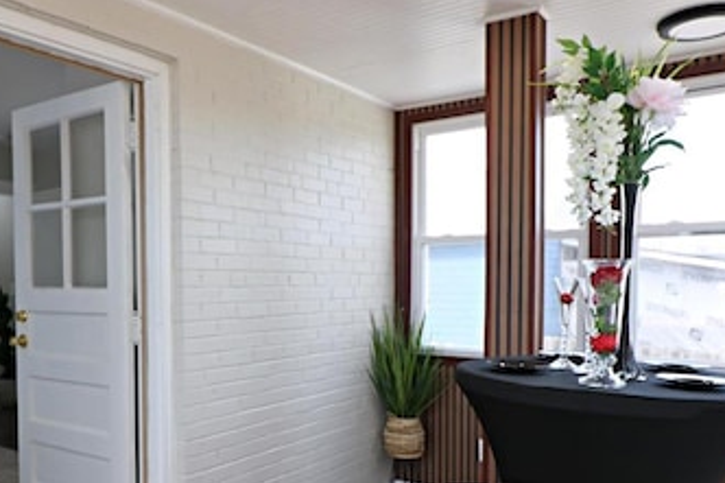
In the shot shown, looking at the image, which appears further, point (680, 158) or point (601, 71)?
point (680, 158)

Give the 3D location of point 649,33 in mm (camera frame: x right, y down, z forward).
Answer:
(1281, -926, 3513)

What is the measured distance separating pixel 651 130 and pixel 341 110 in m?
2.13

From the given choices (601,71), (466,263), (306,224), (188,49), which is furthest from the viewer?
(466,263)

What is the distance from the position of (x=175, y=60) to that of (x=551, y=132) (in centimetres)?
223

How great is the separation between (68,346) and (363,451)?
1904mm

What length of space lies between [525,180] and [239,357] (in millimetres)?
1506

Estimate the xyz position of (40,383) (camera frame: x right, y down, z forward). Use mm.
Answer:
(-1658, 724, 3291)

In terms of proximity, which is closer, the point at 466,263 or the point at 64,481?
the point at 64,481

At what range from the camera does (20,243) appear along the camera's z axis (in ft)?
11.2

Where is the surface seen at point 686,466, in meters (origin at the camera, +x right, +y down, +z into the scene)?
(0.79, 0.56, 1.77)

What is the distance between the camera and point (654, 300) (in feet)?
12.7

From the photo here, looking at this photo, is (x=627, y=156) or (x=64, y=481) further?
(x=64, y=481)

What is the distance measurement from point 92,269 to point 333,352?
144 cm

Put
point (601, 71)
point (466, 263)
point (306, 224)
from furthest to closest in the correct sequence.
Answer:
point (466, 263) → point (306, 224) → point (601, 71)

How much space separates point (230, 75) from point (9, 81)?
1.84 metres

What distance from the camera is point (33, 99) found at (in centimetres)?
457

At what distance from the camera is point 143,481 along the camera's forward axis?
9.46 feet

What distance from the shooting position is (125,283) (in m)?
2.95

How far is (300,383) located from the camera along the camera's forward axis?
3.61 m

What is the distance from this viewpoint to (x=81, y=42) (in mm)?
2606

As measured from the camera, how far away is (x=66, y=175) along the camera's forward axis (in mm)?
3202

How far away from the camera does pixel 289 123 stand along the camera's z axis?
3624 mm
